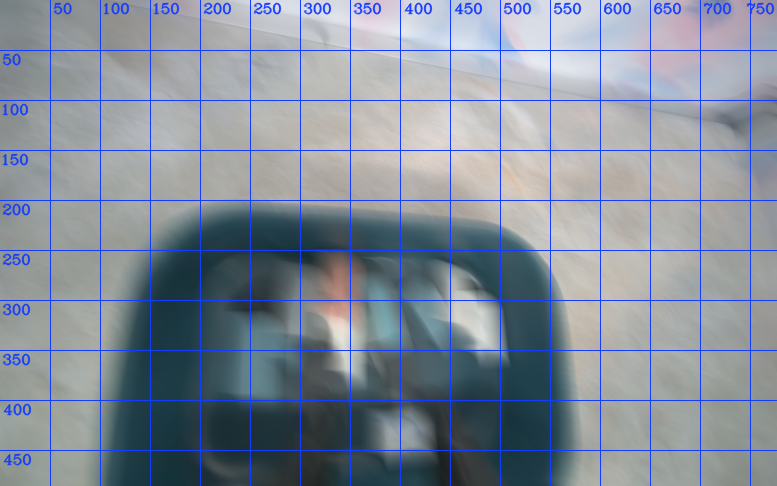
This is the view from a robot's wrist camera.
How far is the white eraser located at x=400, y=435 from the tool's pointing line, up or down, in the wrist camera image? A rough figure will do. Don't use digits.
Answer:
down eleven centimetres
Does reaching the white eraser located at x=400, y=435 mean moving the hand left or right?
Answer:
right
